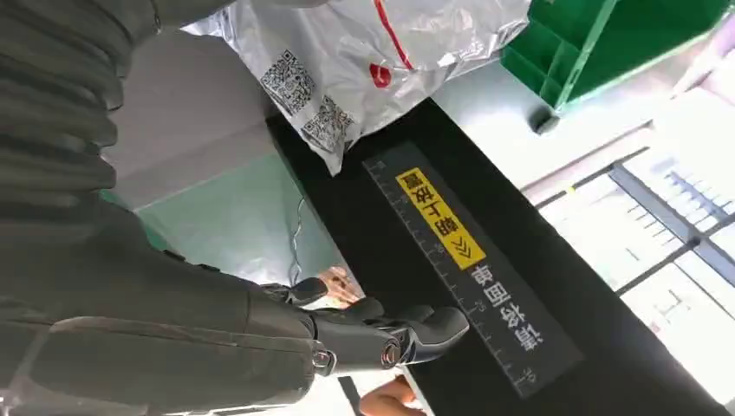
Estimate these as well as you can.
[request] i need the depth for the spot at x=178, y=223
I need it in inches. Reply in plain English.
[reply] The image puts the spot at x=178, y=223 at a depth of 16 inches.
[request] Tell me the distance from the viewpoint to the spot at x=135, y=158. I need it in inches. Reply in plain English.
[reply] The distance from the camera to the spot at x=135, y=158 is 11 inches.
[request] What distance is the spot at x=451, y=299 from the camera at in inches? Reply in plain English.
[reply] From the viewpoint of this photo, the spot at x=451, y=299 is 9 inches away.
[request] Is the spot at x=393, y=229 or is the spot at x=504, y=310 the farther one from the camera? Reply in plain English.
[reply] Ranking the spot at x=393, y=229 and the spot at x=504, y=310 by depth, the farther comes out as the spot at x=393, y=229.
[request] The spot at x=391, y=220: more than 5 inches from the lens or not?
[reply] yep
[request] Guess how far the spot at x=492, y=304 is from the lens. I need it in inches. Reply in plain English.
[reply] The spot at x=492, y=304 appears at a camera distance of 8 inches.
